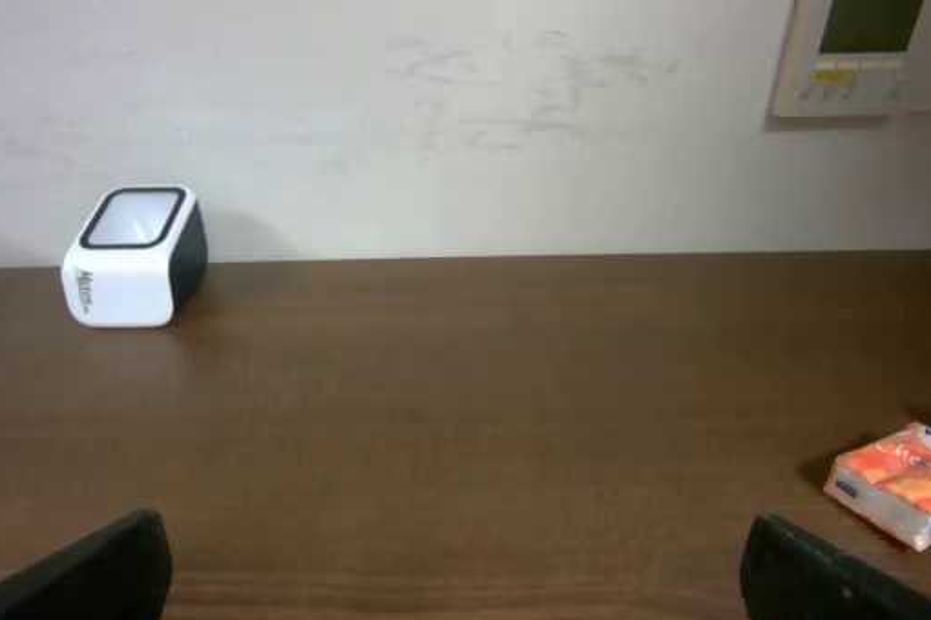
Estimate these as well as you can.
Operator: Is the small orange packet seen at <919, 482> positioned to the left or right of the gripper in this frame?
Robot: right
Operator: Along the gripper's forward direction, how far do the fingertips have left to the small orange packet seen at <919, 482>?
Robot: Roughly 17.4 cm ahead of the tips.
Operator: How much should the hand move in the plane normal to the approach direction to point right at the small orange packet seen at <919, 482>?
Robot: You'd move 24.1 cm right and 12.9 cm down.
